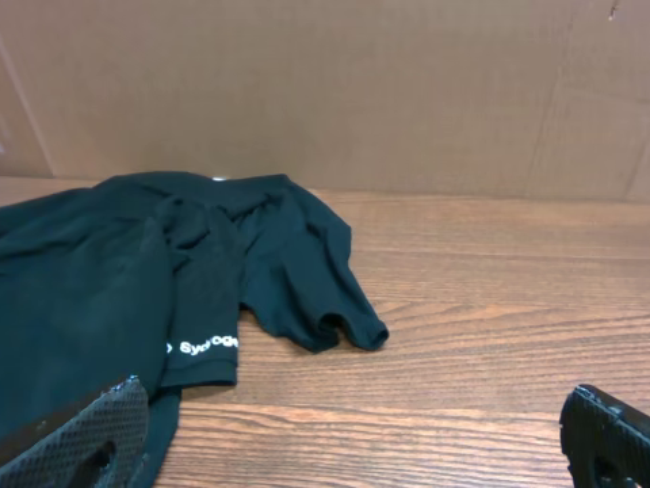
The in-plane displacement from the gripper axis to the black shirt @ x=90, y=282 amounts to 22.7 cm left and 11.9 cm down.
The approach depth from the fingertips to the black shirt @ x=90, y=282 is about 24.8 cm.
